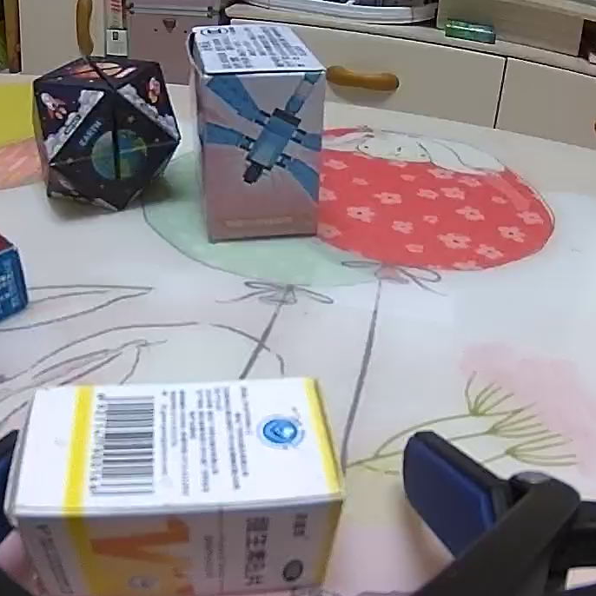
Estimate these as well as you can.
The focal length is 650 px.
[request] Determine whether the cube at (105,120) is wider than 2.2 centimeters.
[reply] yes
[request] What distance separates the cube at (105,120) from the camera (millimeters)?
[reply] 231 millimeters
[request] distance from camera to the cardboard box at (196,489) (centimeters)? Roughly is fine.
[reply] 10 centimeters
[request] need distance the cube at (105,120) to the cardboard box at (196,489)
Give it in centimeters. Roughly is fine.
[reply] 17 centimeters
